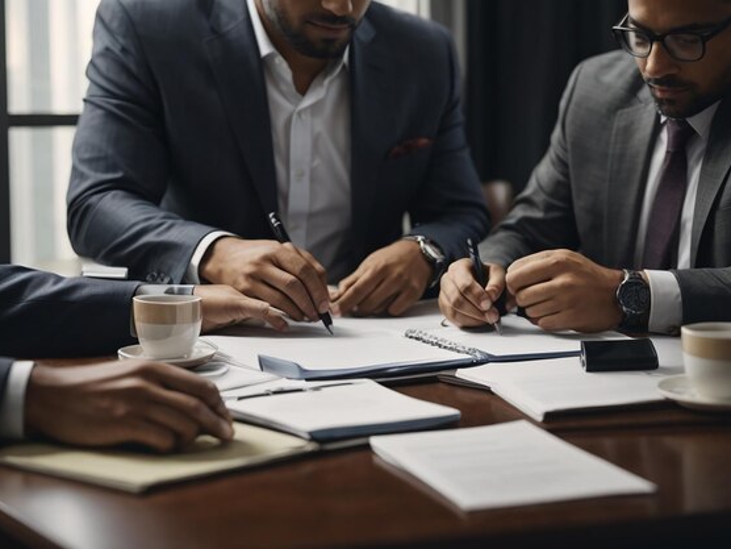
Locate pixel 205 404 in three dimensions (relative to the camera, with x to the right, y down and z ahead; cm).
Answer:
(-17, 14, 118)

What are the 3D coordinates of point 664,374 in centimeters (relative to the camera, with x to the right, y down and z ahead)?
(40, 13, 149)

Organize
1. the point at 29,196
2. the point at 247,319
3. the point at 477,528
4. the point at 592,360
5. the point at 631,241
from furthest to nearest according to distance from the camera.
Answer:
the point at 29,196
the point at 631,241
the point at 247,319
the point at 592,360
the point at 477,528

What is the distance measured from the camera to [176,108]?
2.36m

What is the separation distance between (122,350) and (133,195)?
76 centimetres

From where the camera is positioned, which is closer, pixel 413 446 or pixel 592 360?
pixel 413 446

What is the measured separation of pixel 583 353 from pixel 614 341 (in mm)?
57

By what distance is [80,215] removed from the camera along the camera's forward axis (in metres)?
2.28

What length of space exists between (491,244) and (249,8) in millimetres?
749

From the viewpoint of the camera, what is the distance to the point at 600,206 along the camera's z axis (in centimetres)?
238

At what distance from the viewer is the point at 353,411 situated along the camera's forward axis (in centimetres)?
129

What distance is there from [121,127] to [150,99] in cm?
10

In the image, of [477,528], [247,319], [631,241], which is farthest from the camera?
[631,241]

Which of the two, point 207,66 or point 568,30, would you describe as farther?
point 568,30

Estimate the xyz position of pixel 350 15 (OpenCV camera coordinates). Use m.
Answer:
(-0.03, -0.54, 2.35)

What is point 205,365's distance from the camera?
155 centimetres

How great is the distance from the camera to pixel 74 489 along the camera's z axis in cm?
106

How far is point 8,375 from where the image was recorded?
1.19 m

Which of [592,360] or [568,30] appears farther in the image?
[568,30]

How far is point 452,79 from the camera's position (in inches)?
105

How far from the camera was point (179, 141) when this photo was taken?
2385 mm

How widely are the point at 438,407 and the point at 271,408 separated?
0.64ft

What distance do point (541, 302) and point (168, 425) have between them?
81 centimetres
